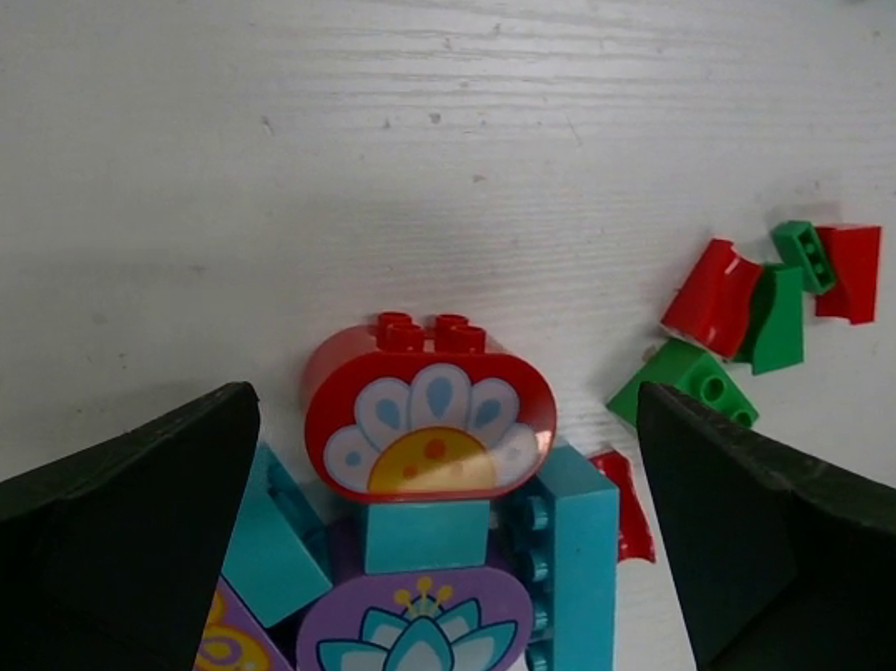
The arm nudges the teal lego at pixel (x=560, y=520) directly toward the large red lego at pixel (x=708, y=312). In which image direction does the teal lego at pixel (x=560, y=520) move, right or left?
Right
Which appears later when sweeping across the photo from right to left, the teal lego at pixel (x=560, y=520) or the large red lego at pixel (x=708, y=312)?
The teal lego
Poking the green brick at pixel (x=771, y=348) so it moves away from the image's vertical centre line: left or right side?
Left
